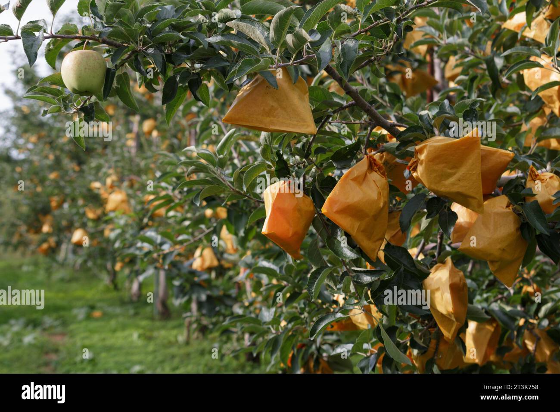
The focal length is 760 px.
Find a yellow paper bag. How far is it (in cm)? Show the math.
Location: (362, 204)
Edge pixels: (360, 160), (369, 257)
Span in the image = sqrt((369 - 360)^2 + (257 - 160)^2) = 97 px
Physical span: about 15.8 cm
Depth = focal length * physical span / span in the image = 760 * 15.8 / 97 = 123.8 cm
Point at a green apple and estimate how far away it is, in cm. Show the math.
Location: (83, 72)
Edge pixels: (74, 51), (94, 94)
Span in the image = sqrt((94 - 74)^2 + (94 - 51)^2) = 47 px
Physical span: about 7.7 cm
Depth = focal length * physical span / span in the image = 760 * 7.7 / 47 = 124.5 cm
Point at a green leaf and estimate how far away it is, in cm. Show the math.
Location: (234, 42)
Edge pixels: (207, 39), (258, 50)
Span in the image = sqrt((258 - 207)^2 + (50 - 39)^2) = 52 px
Physical span: about 8.3 cm
Depth = focal length * physical span / span in the image = 760 * 8.3 / 52 = 121.3 cm
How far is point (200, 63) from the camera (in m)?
1.320
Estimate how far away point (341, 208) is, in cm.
121.5
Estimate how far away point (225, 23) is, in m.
1.268
